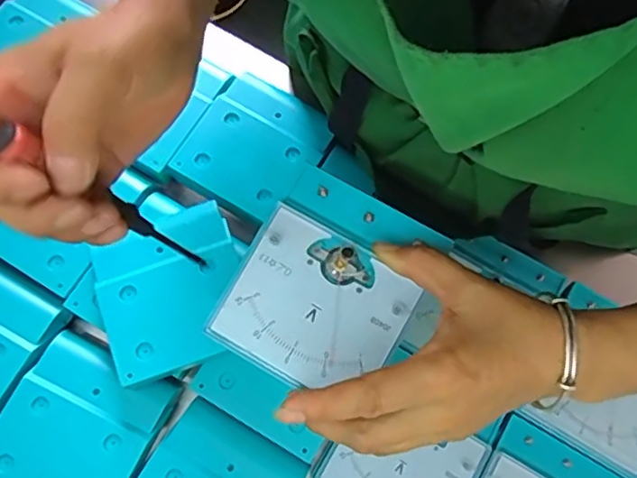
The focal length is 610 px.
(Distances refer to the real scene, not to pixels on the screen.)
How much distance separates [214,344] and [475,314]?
0.196m

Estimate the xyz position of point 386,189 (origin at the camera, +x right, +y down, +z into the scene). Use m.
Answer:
(0.051, -0.037, 0.460)

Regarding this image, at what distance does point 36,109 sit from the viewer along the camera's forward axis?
0.247 metres

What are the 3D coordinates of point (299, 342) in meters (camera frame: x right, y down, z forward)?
(-0.011, 0.057, 0.337)

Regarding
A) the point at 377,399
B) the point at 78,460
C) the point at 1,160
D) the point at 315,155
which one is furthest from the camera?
the point at 315,155

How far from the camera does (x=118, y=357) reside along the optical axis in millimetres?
420

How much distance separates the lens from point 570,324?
1.002ft

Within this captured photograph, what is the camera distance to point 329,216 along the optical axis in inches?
13.79

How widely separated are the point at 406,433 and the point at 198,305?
0.191 metres

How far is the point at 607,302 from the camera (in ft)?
1.559

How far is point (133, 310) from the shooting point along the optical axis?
1.402 ft

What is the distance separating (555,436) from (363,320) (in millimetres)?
207

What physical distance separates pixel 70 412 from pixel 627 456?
15.82 inches

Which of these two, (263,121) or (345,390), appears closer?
(345,390)

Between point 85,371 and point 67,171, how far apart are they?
0.246 meters

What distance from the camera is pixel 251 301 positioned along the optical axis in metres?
0.341

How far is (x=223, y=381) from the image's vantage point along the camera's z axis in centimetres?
44.2

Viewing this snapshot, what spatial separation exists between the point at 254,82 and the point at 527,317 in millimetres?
313

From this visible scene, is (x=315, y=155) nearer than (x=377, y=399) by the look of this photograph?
No

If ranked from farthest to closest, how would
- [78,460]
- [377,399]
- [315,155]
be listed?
[315,155], [78,460], [377,399]

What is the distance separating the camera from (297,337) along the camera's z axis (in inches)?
13.30

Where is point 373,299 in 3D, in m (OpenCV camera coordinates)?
(0.031, 0.034, 0.339)
